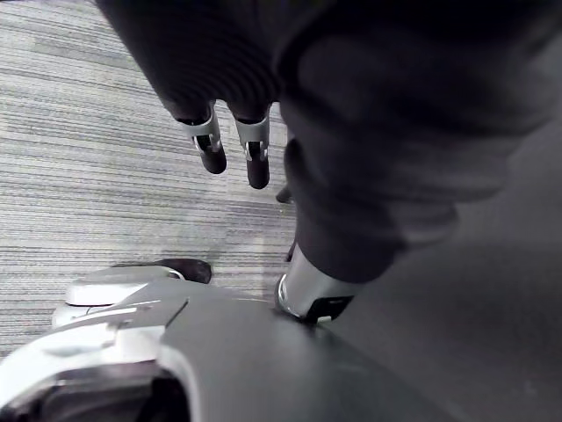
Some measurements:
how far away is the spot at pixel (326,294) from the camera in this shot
11.2 centimetres.

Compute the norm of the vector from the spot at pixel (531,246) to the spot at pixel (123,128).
62.7 centimetres.

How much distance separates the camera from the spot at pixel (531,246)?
14.6 centimetres.

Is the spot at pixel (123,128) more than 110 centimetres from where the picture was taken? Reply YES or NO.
NO.

